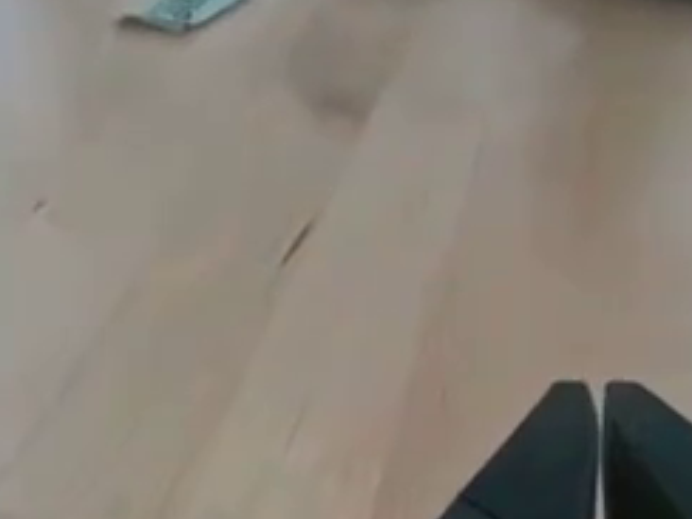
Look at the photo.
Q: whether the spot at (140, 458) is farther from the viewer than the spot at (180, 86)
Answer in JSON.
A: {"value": false}
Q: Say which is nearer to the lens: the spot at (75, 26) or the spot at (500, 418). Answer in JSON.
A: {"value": "spot at (500, 418)"}
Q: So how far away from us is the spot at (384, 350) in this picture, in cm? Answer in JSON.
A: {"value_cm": 28.8}
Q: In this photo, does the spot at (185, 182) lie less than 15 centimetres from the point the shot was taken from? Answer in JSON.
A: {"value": false}
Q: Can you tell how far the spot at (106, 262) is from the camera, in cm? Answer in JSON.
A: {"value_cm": 31.6}
